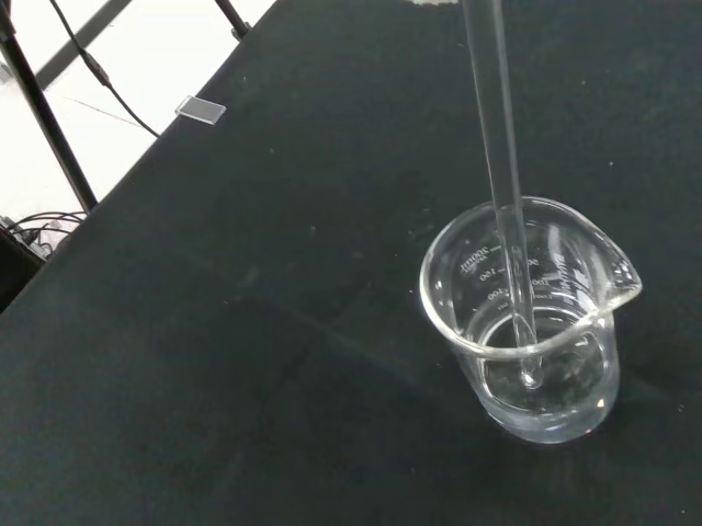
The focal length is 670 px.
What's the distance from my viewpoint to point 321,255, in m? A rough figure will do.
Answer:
0.41 metres.
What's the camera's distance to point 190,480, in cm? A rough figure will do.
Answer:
Estimated at 36 centimetres.
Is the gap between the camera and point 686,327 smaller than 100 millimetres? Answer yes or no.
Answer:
No.
